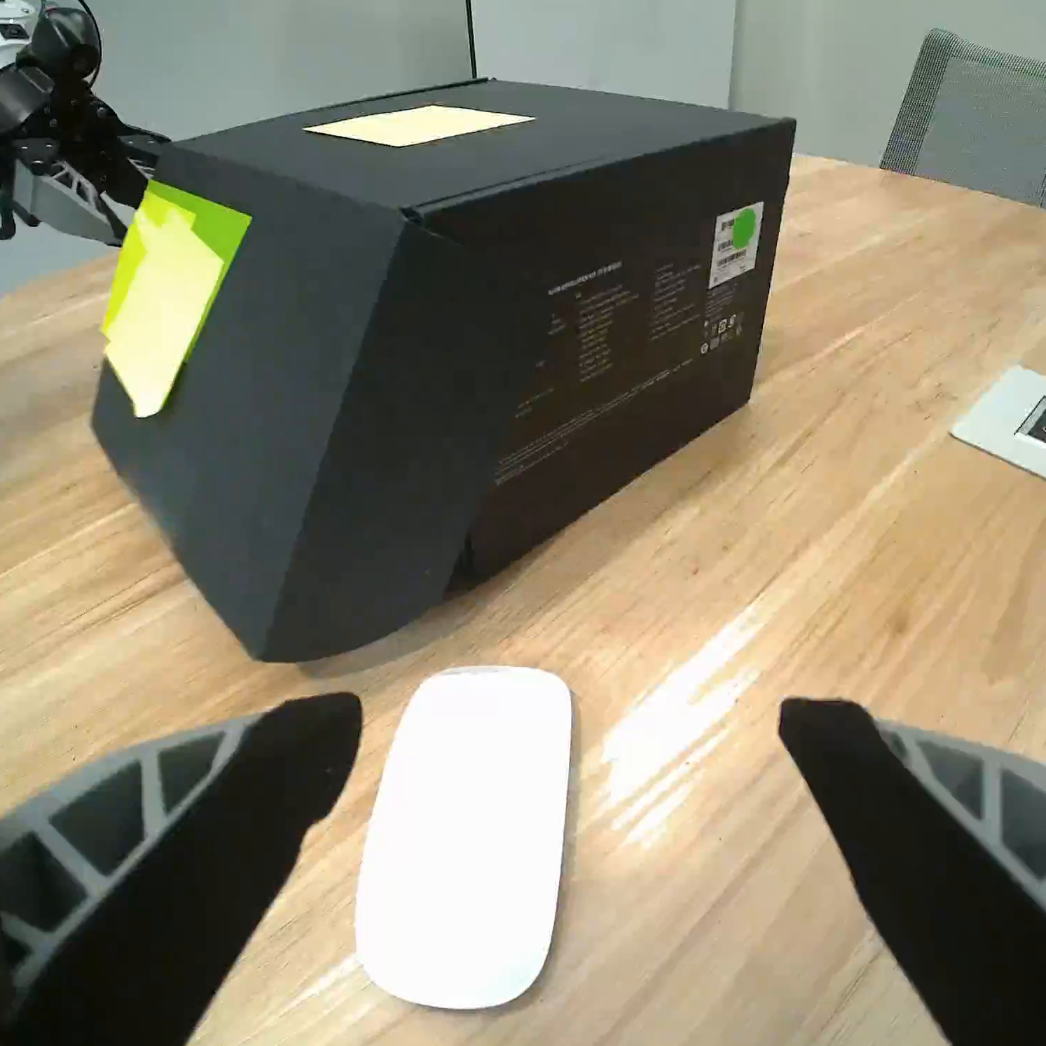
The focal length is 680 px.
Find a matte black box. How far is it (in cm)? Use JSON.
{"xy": [461, 333], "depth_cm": 21.3}
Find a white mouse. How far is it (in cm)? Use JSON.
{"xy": [461, 868], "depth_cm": 18.8}
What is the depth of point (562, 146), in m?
0.25
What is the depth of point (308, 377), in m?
0.22
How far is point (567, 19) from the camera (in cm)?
196.0
